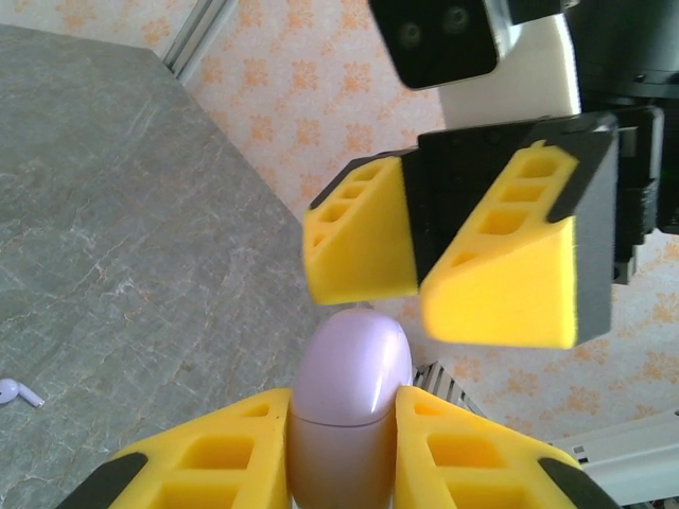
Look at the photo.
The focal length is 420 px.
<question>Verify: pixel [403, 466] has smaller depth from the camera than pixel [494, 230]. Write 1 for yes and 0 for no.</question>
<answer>1</answer>
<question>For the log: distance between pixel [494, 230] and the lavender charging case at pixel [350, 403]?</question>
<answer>Approx. 0.062 meters</answer>
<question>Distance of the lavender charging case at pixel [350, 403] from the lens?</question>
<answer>Approx. 0.076 meters</answer>
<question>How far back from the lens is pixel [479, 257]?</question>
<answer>Approx. 0.098 meters</answer>
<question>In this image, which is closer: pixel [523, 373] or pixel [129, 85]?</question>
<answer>Pixel [129, 85]</answer>
